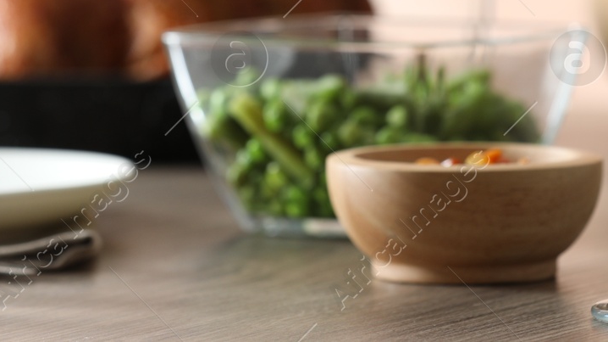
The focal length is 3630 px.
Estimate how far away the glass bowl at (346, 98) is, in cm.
140.1
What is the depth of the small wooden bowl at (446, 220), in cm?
127.7
